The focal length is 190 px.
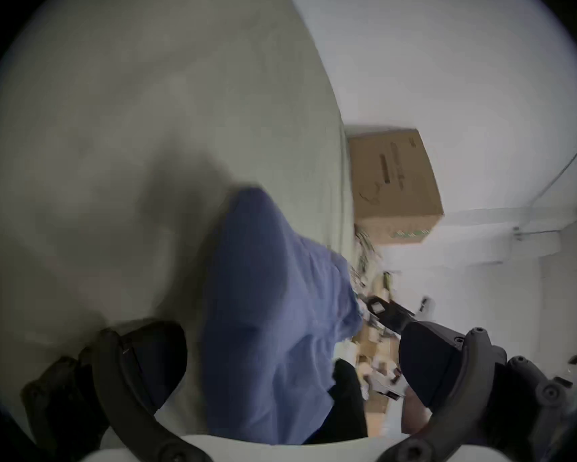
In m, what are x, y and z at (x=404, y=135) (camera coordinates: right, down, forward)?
(0.726, -0.610, 0.962)

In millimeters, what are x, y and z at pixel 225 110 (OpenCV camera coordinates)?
(-42, -80, 106)

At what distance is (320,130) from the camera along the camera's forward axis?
364 millimetres

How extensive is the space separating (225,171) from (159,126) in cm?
5.0

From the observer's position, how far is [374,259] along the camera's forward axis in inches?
35.37

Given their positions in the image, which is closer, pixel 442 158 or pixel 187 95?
pixel 187 95

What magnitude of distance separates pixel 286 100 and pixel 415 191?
917 mm

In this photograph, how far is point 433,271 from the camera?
2789 mm

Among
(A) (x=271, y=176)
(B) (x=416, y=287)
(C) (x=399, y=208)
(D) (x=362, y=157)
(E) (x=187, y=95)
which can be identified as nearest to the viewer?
(E) (x=187, y=95)

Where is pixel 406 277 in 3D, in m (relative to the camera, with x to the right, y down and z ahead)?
(2.120, 0.825, 2.931)

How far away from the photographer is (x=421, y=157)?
2.881 ft

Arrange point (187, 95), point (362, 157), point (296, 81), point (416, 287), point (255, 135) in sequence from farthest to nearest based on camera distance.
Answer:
point (416, 287) > point (362, 157) > point (296, 81) > point (255, 135) > point (187, 95)

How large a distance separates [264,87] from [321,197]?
0.707 ft

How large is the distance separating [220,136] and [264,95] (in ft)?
0.285

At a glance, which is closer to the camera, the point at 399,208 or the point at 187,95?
the point at 187,95

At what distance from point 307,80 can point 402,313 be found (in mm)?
493

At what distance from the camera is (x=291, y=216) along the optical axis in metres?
0.202

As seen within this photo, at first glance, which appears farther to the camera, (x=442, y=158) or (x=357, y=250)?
(x=442, y=158)

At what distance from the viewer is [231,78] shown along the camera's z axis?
10.6 centimetres

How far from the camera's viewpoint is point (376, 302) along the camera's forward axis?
0.332 metres

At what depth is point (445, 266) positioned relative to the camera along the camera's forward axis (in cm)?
272.0

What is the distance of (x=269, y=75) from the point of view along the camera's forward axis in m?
0.161

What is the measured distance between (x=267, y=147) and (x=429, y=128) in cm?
129.4
